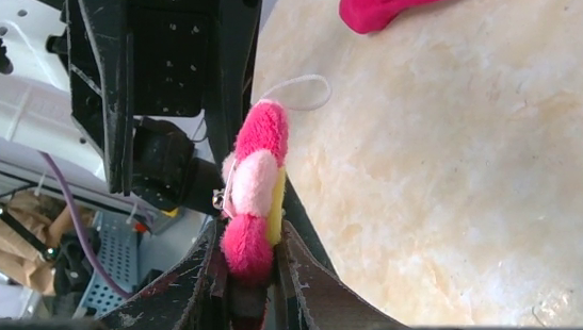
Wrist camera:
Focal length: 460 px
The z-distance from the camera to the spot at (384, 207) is 0.338 m.
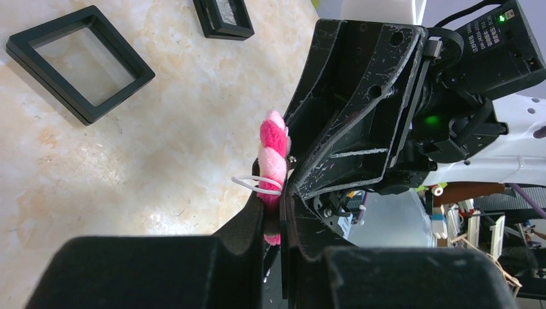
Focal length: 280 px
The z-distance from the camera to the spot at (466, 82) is 0.213 m.
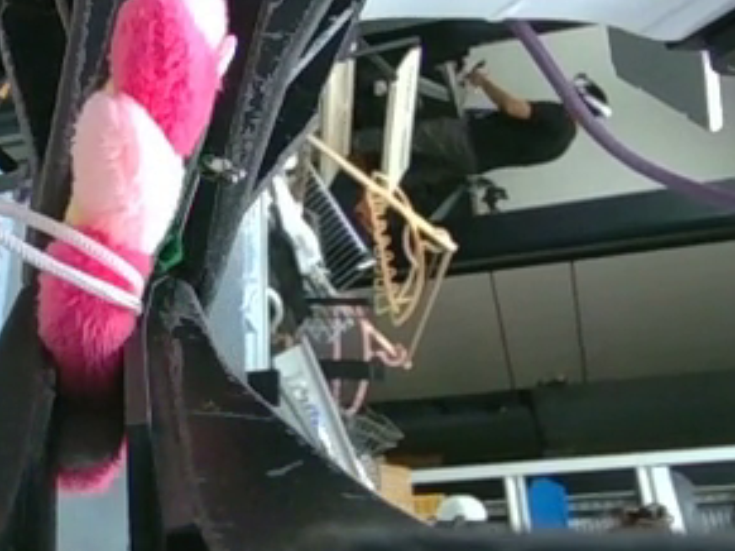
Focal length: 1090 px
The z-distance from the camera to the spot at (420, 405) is 4.829 m.
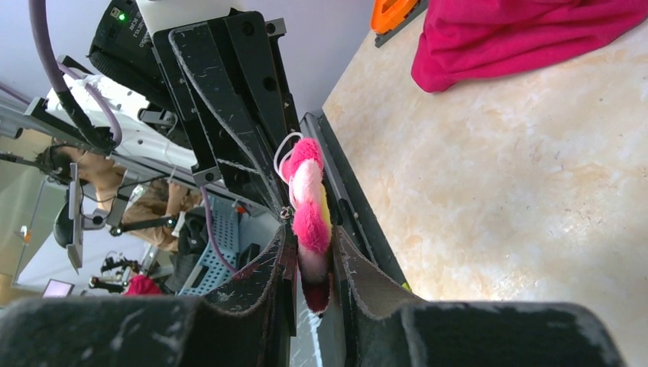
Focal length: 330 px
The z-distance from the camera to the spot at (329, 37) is 0.734 m.
